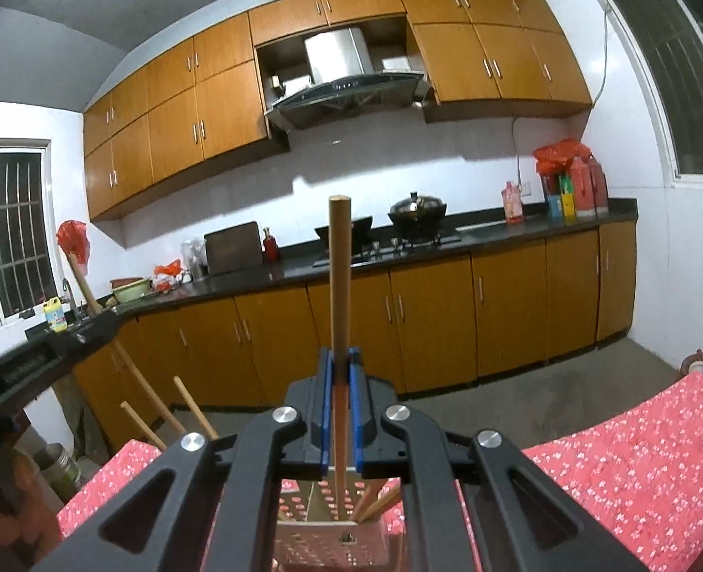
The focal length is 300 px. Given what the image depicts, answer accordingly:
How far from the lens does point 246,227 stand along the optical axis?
6.015 feet

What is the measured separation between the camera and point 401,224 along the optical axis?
1.491 meters

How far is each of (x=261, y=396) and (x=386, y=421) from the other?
1.629 m

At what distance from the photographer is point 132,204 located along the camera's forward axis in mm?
1710

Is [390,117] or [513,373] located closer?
[513,373]

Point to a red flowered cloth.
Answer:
(632, 476)

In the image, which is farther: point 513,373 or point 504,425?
point 513,373

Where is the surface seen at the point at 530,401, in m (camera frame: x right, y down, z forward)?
(0.861, 0.549, 1.160)

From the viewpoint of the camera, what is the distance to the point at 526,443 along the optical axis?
928 mm

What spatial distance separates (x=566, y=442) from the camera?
0.308 meters

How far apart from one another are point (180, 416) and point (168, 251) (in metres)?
1.227

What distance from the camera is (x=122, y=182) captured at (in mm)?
1486

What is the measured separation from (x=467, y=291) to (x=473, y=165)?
900 millimetres

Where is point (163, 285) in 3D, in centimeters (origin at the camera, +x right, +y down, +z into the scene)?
(-133.5, -0.4, 181.2)

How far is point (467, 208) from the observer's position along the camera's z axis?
172.3 cm

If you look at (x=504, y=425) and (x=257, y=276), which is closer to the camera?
(x=504, y=425)

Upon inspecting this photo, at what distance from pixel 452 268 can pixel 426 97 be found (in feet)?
3.352

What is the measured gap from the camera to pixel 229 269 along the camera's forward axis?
186.9 cm
